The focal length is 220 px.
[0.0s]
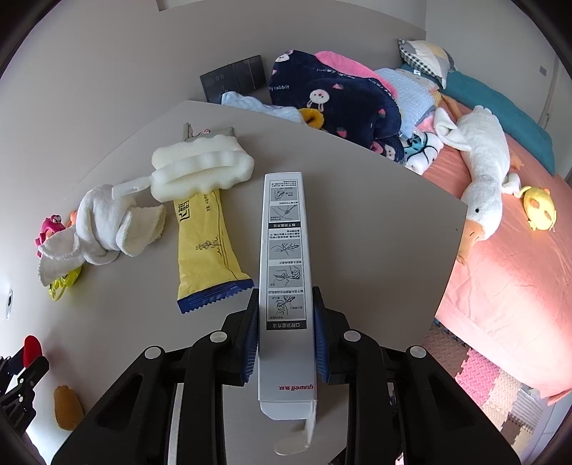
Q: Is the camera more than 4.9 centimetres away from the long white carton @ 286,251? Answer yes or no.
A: Yes.
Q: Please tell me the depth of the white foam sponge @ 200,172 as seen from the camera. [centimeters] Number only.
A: 15
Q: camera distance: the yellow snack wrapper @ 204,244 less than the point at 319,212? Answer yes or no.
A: Yes.
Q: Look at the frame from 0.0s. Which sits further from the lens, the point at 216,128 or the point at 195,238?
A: point at 216,128
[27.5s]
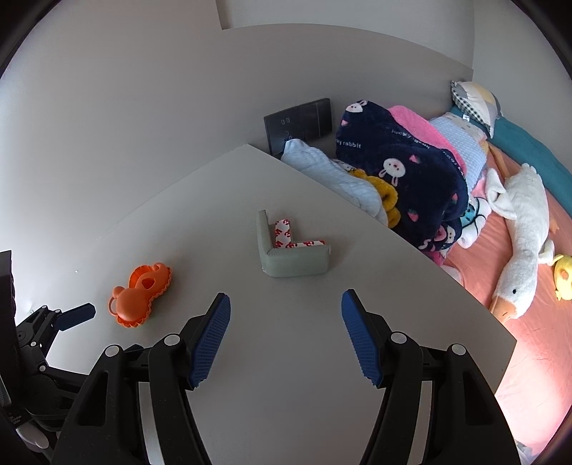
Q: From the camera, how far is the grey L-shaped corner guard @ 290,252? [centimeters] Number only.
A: 17
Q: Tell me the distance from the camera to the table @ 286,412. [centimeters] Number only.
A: 13
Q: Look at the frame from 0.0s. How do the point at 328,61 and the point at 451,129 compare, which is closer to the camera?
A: point at 328,61
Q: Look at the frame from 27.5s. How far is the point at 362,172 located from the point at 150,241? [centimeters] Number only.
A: 38
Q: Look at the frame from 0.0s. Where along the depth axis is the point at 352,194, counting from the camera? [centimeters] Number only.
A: 17
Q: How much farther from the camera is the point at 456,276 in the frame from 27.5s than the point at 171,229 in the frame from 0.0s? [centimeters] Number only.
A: 26
